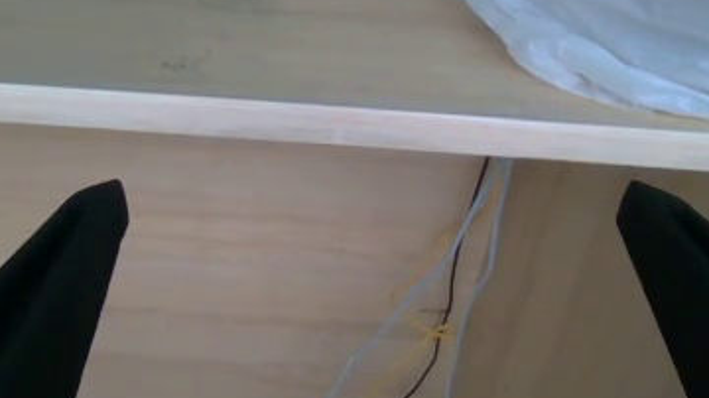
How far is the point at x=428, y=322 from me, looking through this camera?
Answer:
Around 0.945 m
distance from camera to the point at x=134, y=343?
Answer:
Around 1.005 m
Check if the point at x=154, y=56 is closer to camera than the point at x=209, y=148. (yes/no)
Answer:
Yes
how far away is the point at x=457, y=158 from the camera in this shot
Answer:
Around 0.807 m
